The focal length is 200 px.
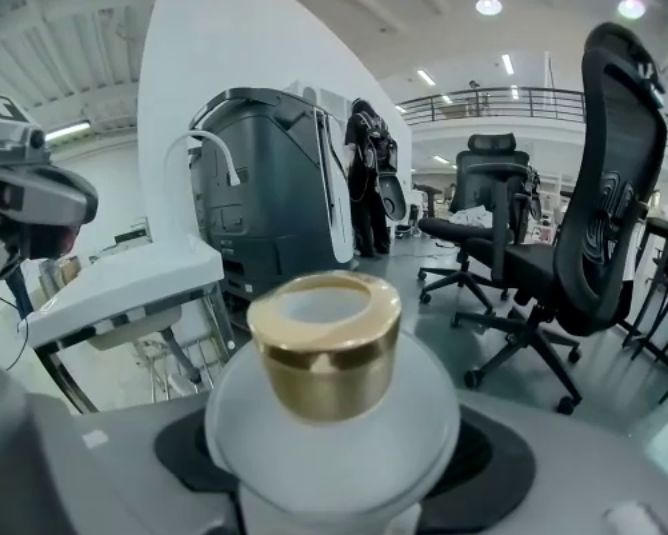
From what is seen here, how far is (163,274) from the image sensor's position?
31.5 cm

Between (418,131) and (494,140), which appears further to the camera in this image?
(418,131)

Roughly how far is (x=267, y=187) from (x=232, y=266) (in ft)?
1.290

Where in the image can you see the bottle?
(332, 382)

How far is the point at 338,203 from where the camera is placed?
966 millimetres

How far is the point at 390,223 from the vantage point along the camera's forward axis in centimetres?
211.1

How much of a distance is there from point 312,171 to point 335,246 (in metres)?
0.364

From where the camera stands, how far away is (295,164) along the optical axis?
2.404ft

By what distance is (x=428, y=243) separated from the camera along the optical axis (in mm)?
2638

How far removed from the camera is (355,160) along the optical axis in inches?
64.43

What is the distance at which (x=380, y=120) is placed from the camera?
155.3cm

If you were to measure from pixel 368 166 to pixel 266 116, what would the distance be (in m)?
1.138

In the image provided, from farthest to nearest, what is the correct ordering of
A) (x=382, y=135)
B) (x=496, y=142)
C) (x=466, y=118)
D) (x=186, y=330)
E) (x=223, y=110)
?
1. (x=466, y=118)
2. (x=382, y=135)
3. (x=496, y=142)
4. (x=186, y=330)
5. (x=223, y=110)

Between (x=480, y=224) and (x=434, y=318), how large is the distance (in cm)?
59.7

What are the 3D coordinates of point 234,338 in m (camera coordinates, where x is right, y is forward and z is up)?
(-0.247, 0.444, -0.171)

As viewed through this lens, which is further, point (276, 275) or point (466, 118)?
point (466, 118)

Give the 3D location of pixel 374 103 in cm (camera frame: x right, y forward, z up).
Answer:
(58.2, 254.0, 246.4)

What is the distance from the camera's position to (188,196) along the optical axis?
0.828 m
